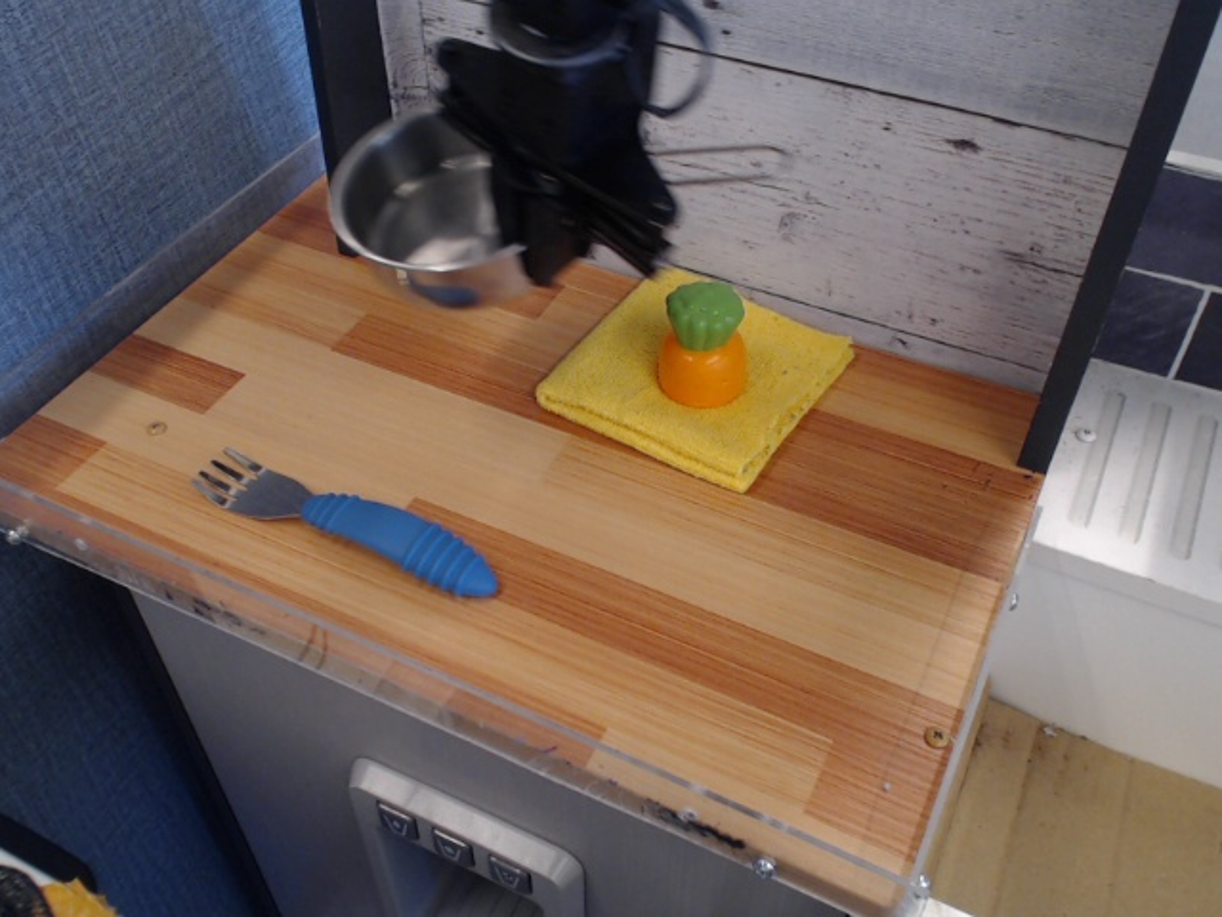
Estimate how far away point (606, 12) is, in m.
0.332
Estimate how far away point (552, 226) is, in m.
0.391
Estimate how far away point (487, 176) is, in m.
0.399
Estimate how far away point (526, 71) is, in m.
0.334
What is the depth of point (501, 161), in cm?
39.0
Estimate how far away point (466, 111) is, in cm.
40.3
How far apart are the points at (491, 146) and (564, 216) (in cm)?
3.6
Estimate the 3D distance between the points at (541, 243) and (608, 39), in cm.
8.7
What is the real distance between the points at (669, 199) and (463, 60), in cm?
8.8
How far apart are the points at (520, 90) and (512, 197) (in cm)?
5.0
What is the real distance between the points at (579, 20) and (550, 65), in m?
0.015
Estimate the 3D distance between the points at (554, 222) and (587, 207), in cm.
1.2
